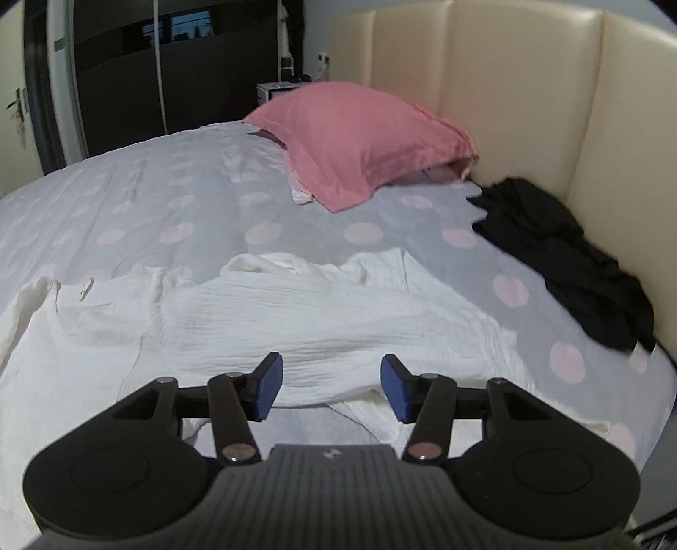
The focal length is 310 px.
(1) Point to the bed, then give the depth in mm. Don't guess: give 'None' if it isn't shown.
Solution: (140, 199), 653 mm
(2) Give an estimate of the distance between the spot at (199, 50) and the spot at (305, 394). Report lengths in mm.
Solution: Approximately 2272 mm.
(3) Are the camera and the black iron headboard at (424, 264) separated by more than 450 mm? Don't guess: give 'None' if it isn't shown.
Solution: None
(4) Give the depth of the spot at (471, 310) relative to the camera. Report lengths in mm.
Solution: 380 mm or so.
